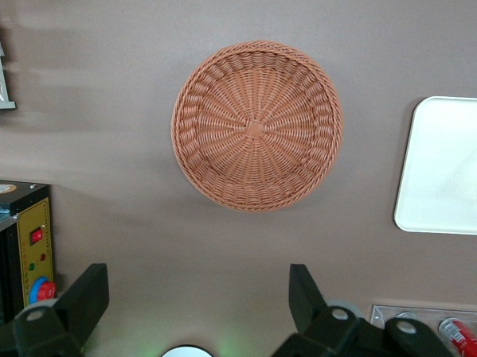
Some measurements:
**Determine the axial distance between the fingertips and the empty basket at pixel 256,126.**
roughly 16.7 inches

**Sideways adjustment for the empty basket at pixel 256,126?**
right 2.9 inches

